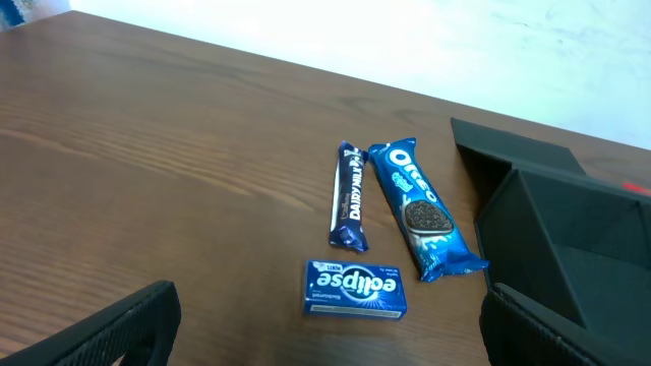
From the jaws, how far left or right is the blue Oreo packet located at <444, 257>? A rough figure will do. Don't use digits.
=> right by ten centimetres
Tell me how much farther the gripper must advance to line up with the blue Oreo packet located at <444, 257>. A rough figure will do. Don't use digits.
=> fifteen centimetres
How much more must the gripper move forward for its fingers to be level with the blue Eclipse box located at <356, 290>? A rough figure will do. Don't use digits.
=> eleven centimetres
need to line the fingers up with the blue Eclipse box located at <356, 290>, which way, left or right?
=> right
